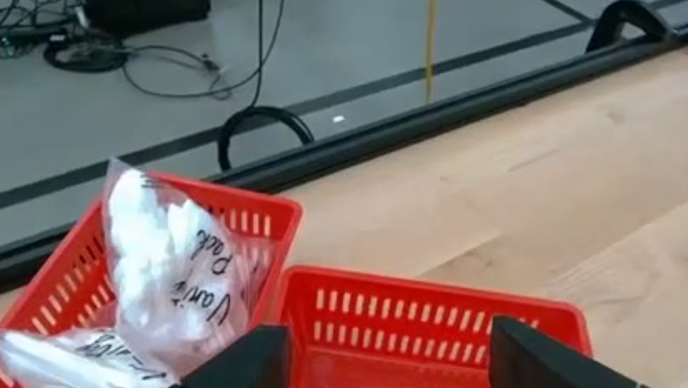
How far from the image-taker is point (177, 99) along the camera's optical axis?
200.7 cm

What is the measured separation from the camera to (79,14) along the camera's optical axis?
7.660 ft

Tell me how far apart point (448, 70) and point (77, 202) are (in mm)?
1474

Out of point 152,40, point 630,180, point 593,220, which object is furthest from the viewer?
point 152,40

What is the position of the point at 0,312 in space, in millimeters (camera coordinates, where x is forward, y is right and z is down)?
(305, -200, 69)

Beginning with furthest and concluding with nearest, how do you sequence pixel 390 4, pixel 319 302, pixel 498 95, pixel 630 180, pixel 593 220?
pixel 390 4, pixel 498 95, pixel 630 180, pixel 593 220, pixel 319 302

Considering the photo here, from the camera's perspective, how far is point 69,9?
237.6cm

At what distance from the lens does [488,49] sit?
240.6 cm

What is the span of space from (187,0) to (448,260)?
233.0cm

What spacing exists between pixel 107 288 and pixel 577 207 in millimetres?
331

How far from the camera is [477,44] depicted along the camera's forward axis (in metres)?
2.43

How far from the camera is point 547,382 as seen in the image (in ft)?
0.26

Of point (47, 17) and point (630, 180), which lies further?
point (47, 17)

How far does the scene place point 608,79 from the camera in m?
0.55

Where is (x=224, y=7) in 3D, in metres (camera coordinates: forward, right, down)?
(2.547, -0.551, -0.851)

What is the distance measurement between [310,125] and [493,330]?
6.042ft

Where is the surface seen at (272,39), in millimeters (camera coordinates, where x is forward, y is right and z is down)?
(2358, -306, -655)

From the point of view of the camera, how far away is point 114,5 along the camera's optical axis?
88.68 inches

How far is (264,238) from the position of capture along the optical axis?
0.31 m

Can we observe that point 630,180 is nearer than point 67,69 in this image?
Yes

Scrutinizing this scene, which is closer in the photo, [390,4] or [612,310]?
[612,310]

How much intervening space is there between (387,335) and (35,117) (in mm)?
1964

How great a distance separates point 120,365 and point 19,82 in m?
2.21
